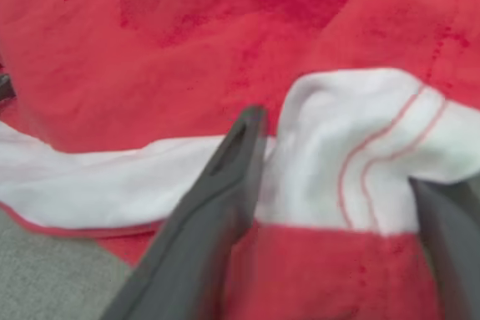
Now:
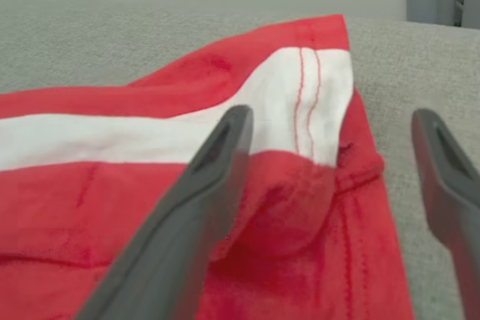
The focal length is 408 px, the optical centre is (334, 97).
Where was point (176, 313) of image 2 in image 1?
on the gripper
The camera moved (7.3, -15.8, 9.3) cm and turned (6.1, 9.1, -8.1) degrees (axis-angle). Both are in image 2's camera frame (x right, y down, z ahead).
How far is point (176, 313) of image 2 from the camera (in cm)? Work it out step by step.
In image 1: it moves with the camera, so can't triangulate
Estimated depth ≈ 6.2 cm
